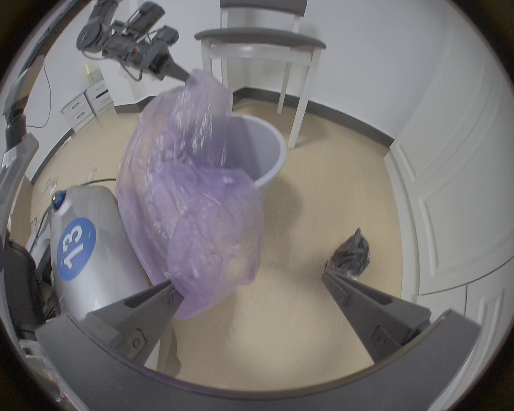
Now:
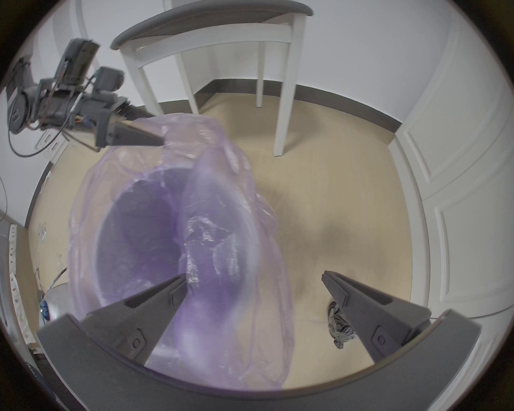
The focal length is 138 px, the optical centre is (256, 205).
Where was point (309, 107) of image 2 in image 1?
[320, 121]
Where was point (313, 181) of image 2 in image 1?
[316, 169]
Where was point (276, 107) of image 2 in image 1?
[293, 116]
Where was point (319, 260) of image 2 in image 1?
[317, 223]
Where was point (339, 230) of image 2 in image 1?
[334, 205]
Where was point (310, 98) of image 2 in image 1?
[321, 113]
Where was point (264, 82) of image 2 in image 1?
[286, 95]
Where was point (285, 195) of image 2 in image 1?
[293, 174]
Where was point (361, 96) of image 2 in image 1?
[364, 115]
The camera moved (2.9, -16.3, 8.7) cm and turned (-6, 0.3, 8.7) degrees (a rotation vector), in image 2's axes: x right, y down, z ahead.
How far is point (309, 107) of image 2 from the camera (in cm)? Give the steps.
Match in image 1: (320, 121)
Lens distortion: too large to triangulate
Depth by eye ≈ 64.5 cm
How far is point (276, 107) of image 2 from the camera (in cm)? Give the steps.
Match in image 1: (293, 116)
Lens distortion: too large to triangulate
Depth by eye ≈ 63.6 cm
